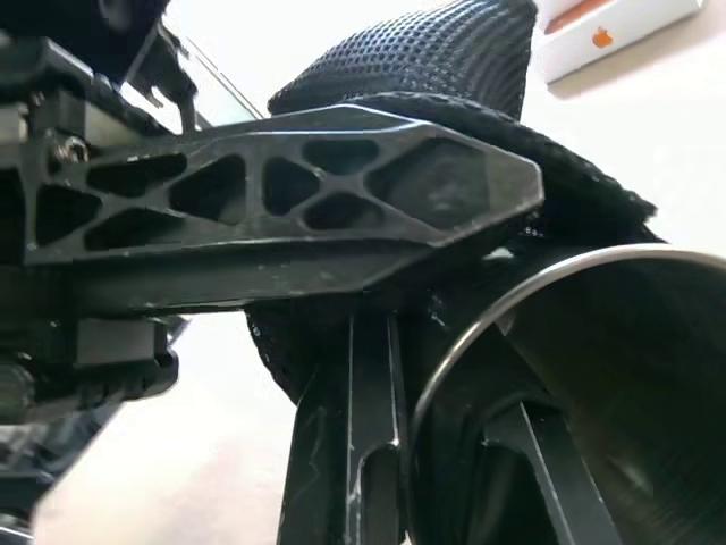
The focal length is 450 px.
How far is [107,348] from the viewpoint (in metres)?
0.08

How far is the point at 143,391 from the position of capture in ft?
0.29

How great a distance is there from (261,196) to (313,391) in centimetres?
2.8

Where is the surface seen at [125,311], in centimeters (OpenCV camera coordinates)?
(-3.6, 0.6, 6.9)

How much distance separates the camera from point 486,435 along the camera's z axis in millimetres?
54

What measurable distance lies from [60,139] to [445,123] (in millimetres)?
63

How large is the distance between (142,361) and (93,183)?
0.04 meters

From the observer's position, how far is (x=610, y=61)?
0.31 metres

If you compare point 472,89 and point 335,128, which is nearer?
point 335,128

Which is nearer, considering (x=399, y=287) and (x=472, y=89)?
(x=399, y=287)

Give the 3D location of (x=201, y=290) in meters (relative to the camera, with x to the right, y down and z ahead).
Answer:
(-0.023, 0.002, 0.065)

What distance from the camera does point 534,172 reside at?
0.204 feet

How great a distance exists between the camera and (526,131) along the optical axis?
7.5cm

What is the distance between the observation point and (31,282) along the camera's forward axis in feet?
0.23

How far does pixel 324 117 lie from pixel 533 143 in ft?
0.12

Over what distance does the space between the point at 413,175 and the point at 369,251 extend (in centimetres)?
1.2

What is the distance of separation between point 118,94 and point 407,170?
0.06 metres

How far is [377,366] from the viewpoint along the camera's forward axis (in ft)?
0.20

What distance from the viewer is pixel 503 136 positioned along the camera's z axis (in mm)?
74

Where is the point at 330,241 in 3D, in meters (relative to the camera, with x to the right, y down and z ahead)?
(-0.003, -0.004, 0.060)
